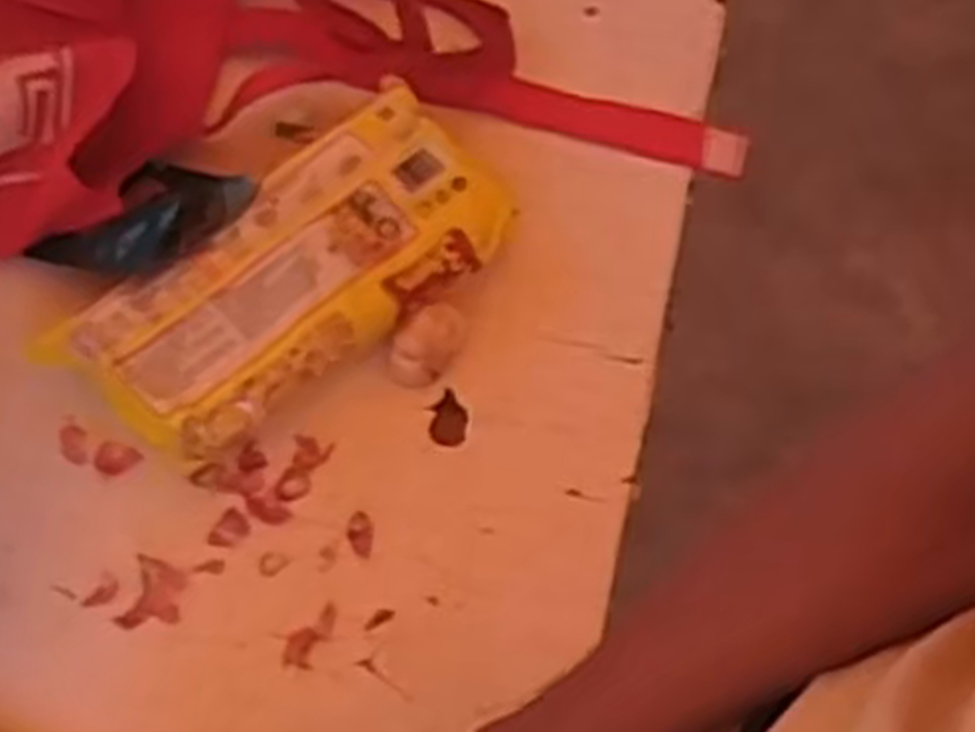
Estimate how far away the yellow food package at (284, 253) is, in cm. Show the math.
Edge pixels: (112, 407), (465, 150)
Physical size ≈ 21.9 cm
Size in the image = √((465 − 112)² + (407 − 150)²) = 437 px
Focal length ≈ 1390 px
Distance = focal length × physical size ÷ size in the image = 1390 × 21.9 ÷ 437 = 69.7 cm
